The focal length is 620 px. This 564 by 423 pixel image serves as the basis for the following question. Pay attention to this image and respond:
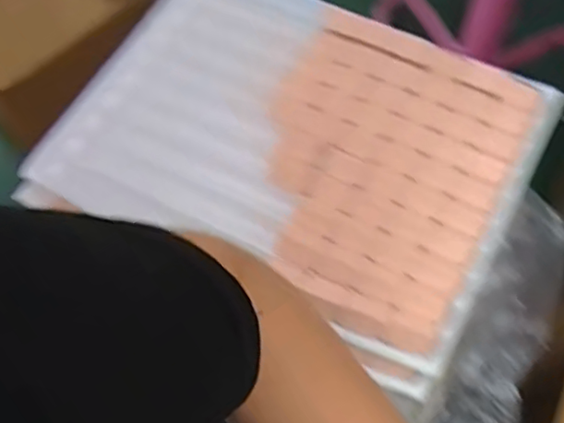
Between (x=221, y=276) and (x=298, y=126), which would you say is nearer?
(x=221, y=276)

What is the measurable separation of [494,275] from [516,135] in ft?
0.559

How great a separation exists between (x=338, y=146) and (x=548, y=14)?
865 millimetres

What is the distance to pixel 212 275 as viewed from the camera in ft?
1.003

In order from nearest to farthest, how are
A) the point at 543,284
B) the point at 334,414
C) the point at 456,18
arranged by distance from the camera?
the point at 334,414
the point at 543,284
the point at 456,18

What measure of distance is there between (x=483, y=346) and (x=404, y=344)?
18.1 cm

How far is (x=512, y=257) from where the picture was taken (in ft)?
2.209

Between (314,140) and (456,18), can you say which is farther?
(456,18)

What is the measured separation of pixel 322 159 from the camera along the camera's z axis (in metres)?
0.557

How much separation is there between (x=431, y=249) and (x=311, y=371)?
0.700ft

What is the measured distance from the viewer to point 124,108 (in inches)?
24.64

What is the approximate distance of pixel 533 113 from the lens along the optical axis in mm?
576

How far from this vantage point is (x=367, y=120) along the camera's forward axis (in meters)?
0.580

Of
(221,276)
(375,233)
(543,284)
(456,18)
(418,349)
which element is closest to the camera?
(221,276)

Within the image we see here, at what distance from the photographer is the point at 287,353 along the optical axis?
0.335m

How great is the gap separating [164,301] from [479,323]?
432 mm

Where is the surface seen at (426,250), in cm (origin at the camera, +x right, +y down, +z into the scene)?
(12.2, 3.3, 51.4)

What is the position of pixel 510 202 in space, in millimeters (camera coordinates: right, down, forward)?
(204, -8, 544)

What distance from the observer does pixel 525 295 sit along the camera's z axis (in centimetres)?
64.9

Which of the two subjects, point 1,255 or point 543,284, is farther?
point 543,284

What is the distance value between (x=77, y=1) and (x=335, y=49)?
2.487 feet

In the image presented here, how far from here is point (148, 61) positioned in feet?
2.140

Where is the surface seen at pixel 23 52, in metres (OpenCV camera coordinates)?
(-0.475, -0.292, 1.215)
